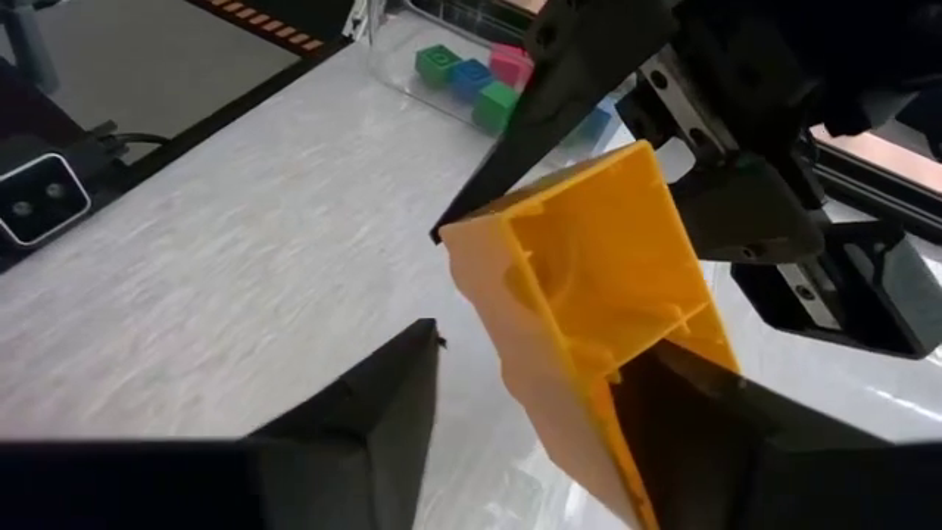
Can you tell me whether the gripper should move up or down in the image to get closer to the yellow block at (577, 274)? up
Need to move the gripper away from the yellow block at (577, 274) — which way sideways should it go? left
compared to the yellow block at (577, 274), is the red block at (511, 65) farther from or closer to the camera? farther
